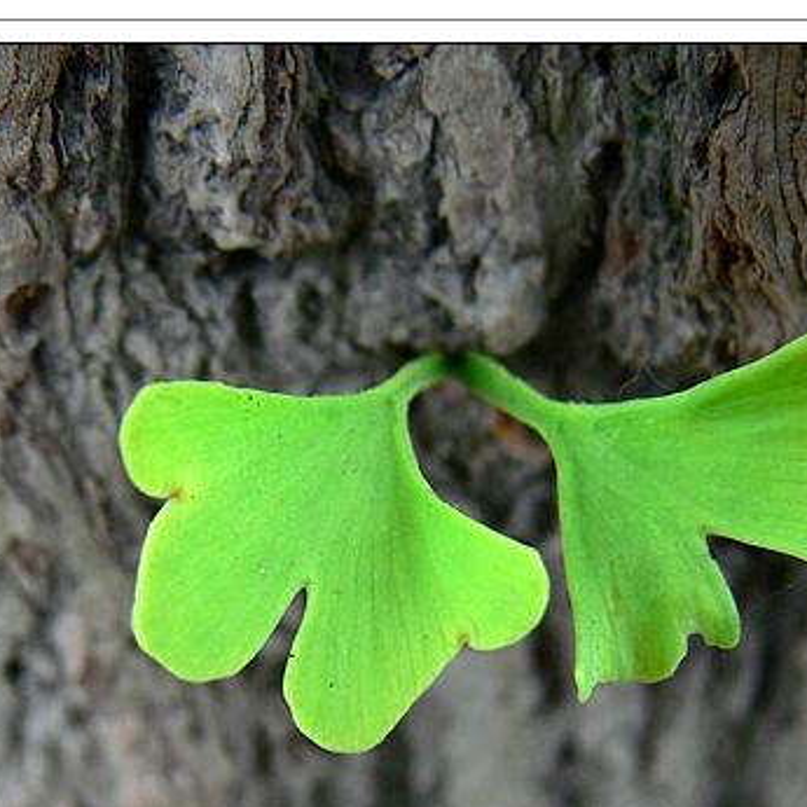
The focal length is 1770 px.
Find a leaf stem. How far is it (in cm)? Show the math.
Position in the image: (501, 389)
Edges: (445, 356), (550, 417)
Apparent size = sqrt((550 - 445)^2 + (417 - 356)^2) = 121 px
True size: about 1.2 cm
Depth = focal length * true size / apparent size = 1770 * 1.2 / 121 = 17.6 cm
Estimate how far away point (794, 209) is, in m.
0.173
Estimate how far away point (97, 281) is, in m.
0.177
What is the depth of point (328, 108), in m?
0.172
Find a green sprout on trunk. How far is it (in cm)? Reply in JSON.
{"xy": [471, 576], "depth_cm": 15.9}
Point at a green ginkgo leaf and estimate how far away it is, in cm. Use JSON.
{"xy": [719, 483], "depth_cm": 16.4}
